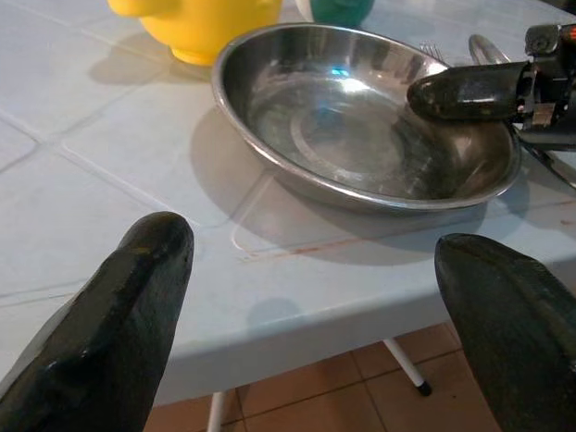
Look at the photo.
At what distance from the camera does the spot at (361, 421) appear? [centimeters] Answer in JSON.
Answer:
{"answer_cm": 81.5}
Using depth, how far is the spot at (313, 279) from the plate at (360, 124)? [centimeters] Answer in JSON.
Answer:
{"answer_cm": 12.7}
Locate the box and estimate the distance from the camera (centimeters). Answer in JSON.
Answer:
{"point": null, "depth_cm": null}
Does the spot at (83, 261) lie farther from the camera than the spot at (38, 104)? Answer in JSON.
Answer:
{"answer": false}
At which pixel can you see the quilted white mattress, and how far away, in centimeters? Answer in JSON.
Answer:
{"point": null, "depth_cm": null}
